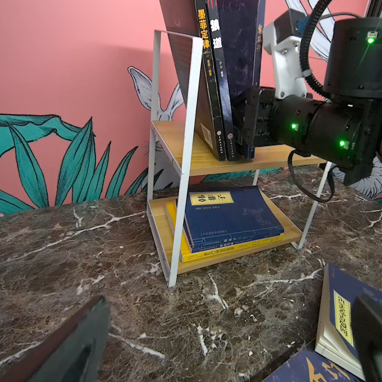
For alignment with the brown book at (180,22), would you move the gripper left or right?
Left.
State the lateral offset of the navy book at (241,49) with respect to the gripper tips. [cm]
Probably 2.2cm to the right.
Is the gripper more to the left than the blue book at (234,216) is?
yes
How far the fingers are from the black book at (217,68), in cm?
Around 27.1cm, I'd say.
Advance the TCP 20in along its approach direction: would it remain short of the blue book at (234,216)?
no
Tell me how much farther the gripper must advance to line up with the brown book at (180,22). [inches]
Around 12.1in to go.
